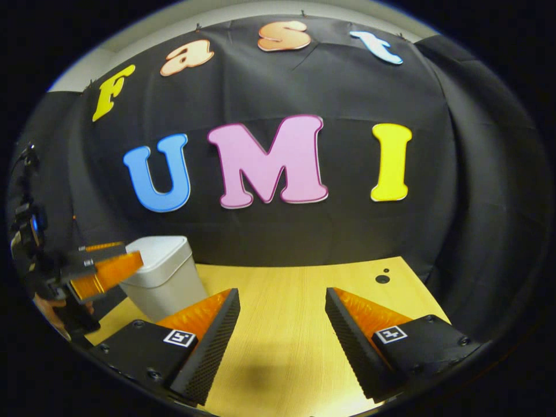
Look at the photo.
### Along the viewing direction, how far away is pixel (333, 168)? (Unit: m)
approximately 0.578 metres

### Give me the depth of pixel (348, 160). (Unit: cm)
approximately 56.8 centimetres

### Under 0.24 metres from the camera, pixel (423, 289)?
no

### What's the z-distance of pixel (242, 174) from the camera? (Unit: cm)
approximately 59.2 centimetres

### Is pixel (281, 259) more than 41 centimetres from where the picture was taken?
yes

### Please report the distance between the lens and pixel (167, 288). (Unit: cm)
approximately 35.1 centimetres

